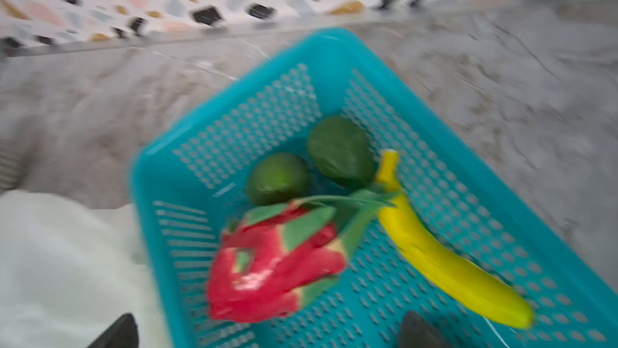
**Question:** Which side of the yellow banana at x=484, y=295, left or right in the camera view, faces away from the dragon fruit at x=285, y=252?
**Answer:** right

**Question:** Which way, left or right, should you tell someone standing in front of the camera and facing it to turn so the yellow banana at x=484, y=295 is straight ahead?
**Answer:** left

